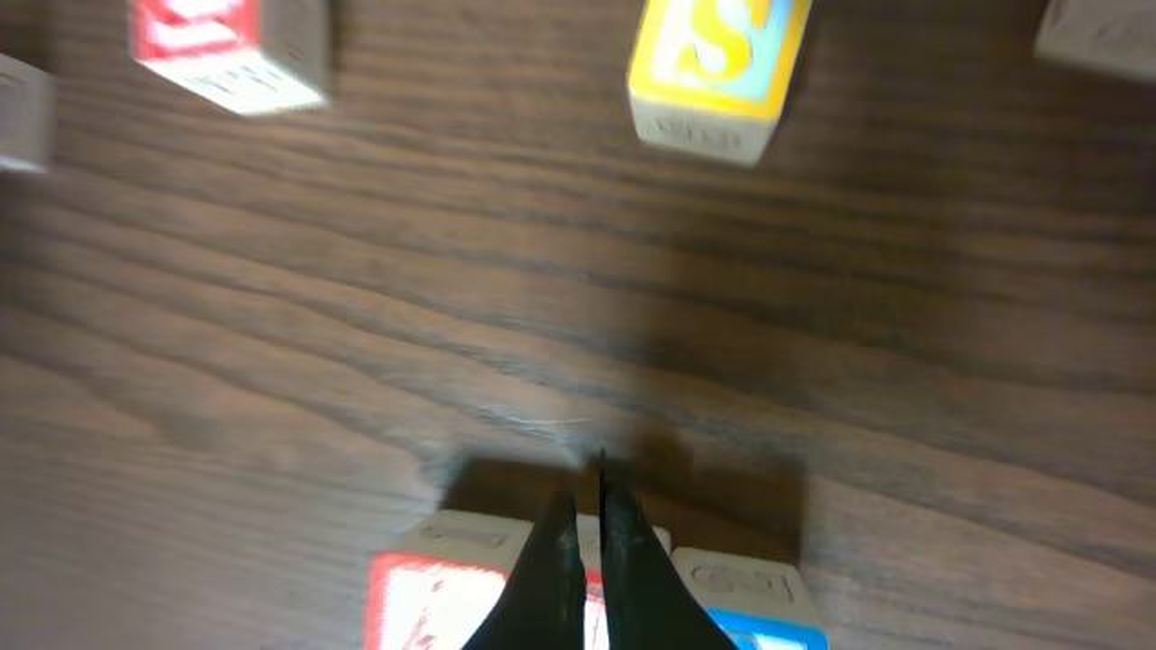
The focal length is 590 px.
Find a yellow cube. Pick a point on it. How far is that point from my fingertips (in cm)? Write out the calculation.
Where the fingertips would meet: at (571, 537), depth ≈ 9.5 cm
Yellow cube: at (716, 47), depth ≈ 11.1 cm
Forward = object depth - fingertip depth = 11.1 - 9.5 = 1.6 cm
Right of the fingertips ≈ 2.8 cm
Down from the fingertips ≈ -8.7 cm
Straight-line distance = √(forward² + right² + down²) = √(1.6² + 2.8² + (-8.7)²) = 9.3 cm
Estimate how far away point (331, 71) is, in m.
0.16
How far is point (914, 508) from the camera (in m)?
0.13
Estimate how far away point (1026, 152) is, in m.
0.13
